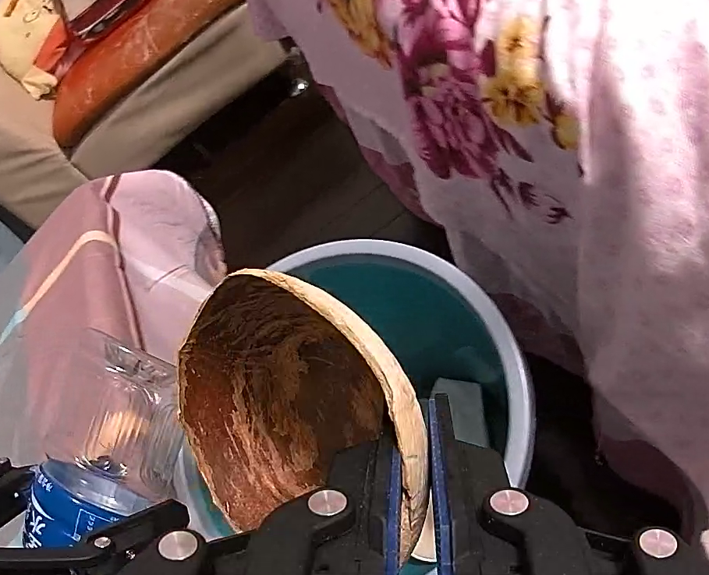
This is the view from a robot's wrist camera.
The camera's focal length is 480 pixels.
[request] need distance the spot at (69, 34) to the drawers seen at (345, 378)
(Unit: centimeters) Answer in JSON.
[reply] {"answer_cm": null}
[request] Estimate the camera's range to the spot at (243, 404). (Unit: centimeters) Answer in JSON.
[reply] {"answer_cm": 17.2}
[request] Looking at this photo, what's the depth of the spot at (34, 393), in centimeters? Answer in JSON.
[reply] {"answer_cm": 32.6}
